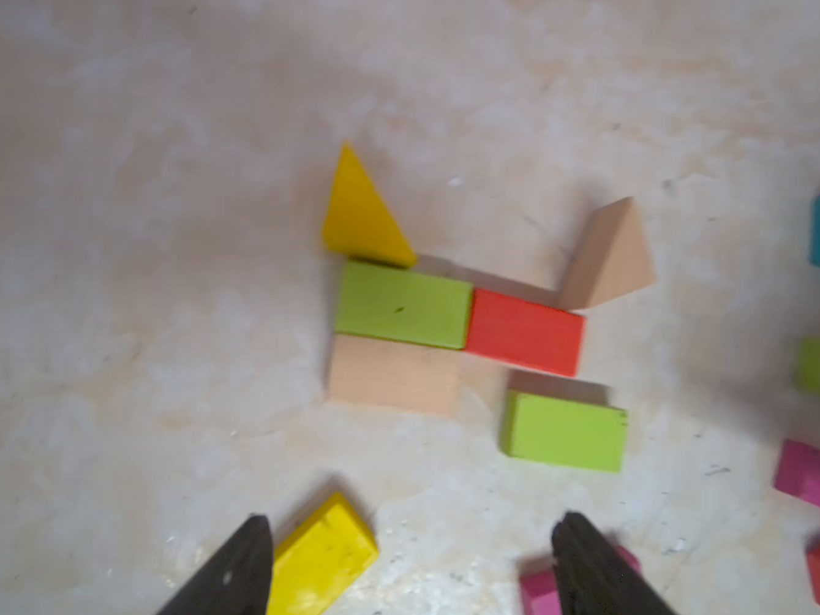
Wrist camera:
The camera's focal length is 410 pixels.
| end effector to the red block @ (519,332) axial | 10.8 cm |
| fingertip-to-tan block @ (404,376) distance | 9.4 cm |
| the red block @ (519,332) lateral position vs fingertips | Right by 5.0 cm |
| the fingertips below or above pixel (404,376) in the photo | Below |
